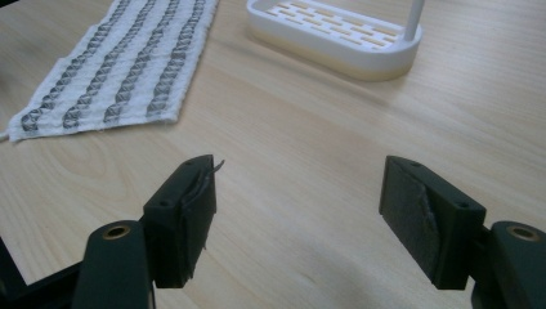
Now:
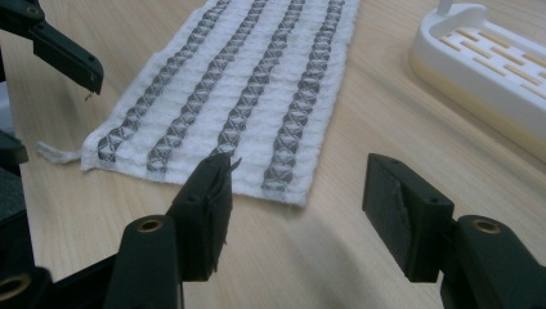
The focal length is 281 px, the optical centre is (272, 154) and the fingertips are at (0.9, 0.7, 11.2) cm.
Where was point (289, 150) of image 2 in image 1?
[164, 94]
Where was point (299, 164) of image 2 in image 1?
[171, 98]
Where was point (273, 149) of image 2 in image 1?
[154, 95]
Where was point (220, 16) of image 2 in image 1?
[113, 27]
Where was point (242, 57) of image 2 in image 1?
[130, 48]
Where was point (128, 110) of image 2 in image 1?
[43, 97]
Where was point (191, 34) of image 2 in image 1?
[89, 42]
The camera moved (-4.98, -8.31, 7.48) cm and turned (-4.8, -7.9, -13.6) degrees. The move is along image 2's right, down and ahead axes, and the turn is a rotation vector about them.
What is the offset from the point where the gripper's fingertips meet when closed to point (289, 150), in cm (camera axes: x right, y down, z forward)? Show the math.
Same point in image 1: (164, 94)
Lens distortion: small
With the camera's turn undone = (164, 94) rotated by (4.8, 7.9, 13.6) degrees = (223, 53)
Shift in y = 53 - 150 = -97 px
Pixels from centre = 53 - 154 = -101 px
Depth = (focal length * move down - pixels from centre * move ahead) / shift = (281 * (-8.31) - (-101) * 7.48) / (-97) = (-2335.11 - (-755.48)) / (-97) = -1579.63 / (-97) = 16.3 cm
Right of the camera = (x - centre x) * depth / focal length = (289 - 272) * 16.3 / 281 = 1.0 cm
Down from the camera = (y - centre y) * depth / focal length = (150 - 154) * 16.3 / 281 = -0.2 cm
From the fingertips = (right, down, depth) - fingertips = (1.0, -0.2, 16.3) - (0.9, 0.7, 11.2) = (0.1, -0.9, 5.1) cm
Between the fingers? no
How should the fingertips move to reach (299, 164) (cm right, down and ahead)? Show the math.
Same point in image 1: (171, 98)
Lens distortion: small
With the camera's turn undone = (171, 98) rotated by (4.8, 7.9, 13.6) degrees = (229, 58)
Shift in y = 58 - 164 = -106 px
Pixels from centre = 58 - 154 = -96 px
Depth = (focal length * move down - pixels from centre * move ahead) / shift = (281 * (-8.31) - (-96) * 7.48) / (-106) = (-2335.11 - (-718.08)) / (-106) = -1617.03 / (-106) = 15.3 cm
Right of the camera = (x - centre x) * depth / focal length = (299 - 272) * 15.3 / 281 = 1.5 cm
Down from the camera = (y - centre y) * depth / focal length = (164 - 154) * 15.3 / 281 = 0.5 cm
From the fingertips = (right, down, depth) - fingertips = (1.5, 0.5, 15.3) - (0.9, 0.7, 11.2) = (0.6, -0.2, 4.1) cm
Between the fingers? no
